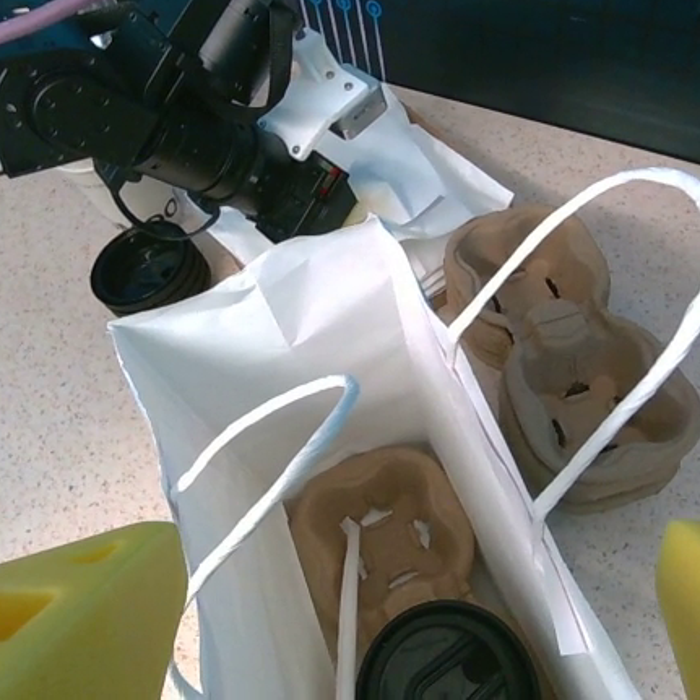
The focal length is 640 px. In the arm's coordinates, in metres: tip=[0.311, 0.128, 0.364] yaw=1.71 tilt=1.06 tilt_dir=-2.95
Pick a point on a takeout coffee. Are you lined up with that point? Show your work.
Takeout coffee: at (447, 660)
Spot straight below the gripper: (468, 686)
Gap right in the picture: about -0.010 m
Gap up in the picture: about 0.010 m
Picture right, in the arm's axes = (cos(yaw), sin(yaw)) = (cos(1.71), sin(1.71)) = (-0.139, 0.990)
Picture up, in the arm's axes = (-sin(yaw), cos(yaw)) = (-0.990, -0.139)
Move = gap right * picture right + gap up * picture up = -0.010 * (-0.139, 0.990) + 0.010 * (-0.990, -0.139) = (-0.009, -0.011) m
New position = tip + move = (0.311, 0.128) + (-0.009, -0.011) = (0.302, 0.117) m
Distance to move = sqrt((-0.009)^2 + (-0.011)^2) = 0.014 m
Lined up (within 0.02 m)? 0.014 < 0.02, so yes
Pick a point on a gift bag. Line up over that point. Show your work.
Gift bag: at (278, 327)
Spot straight below the gripper: (468, 686)
Gap right in the picture: about -0.070 m
Gap up in the picture: about 0.122 m
Picture right, in the arm's axes = (cos(yaw), sin(yaw)) = (cos(1.71), sin(1.71)) = (-0.139, 0.990)
Picture up, in the arm's axes = (-sin(yaw), cos(yaw)) = (-0.990, -0.139)
Move = gap right * picture right + gap up * picture up = -0.070 * (-0.139, 0.990) + 0.122 * (-0.990, -0.139) = (-0.111, -0.086) m
New position = tip + move = (0.311, 0.128) + (-0.111, -0.086) = (0.200, 0.042) m
Distance to move = sqrt((-0.111)^2 + (-0.086)^2) = 0.140 m
Already lined up (within 0.02 m)? 0.140 >= 0.02, so no
